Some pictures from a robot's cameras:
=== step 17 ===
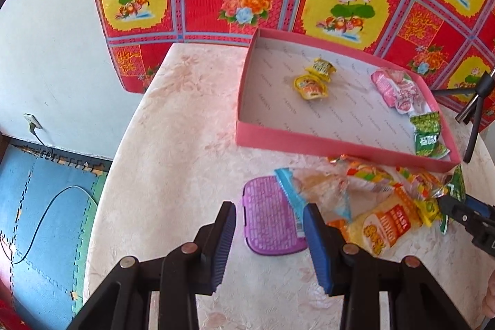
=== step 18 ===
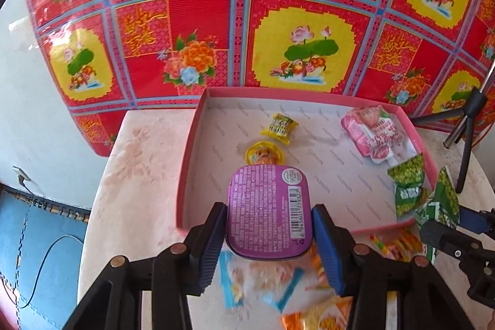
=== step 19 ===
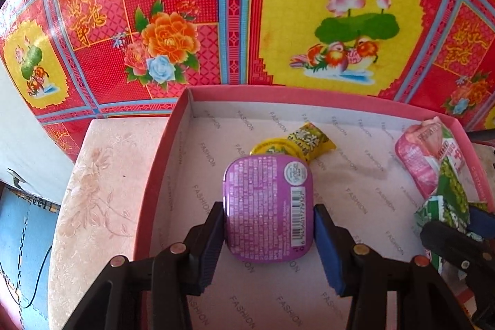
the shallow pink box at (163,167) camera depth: 11.7 cm
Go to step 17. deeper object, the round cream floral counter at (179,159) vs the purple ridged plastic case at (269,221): the round cream floral counter
